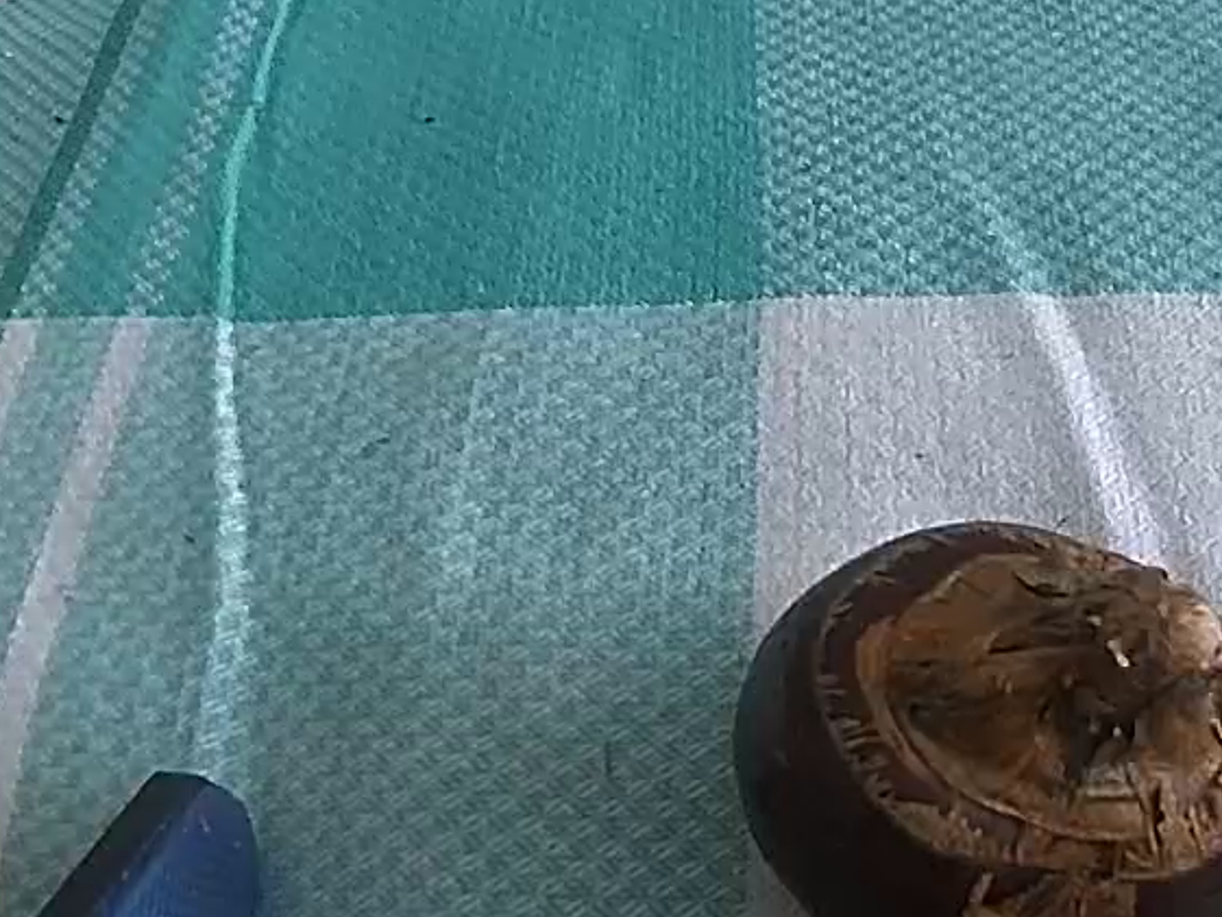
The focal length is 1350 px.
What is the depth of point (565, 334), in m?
0.14
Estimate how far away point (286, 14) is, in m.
0.18
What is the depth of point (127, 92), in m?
0.17
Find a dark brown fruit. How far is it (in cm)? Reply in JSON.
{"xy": [1013, 761], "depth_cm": 9.2}
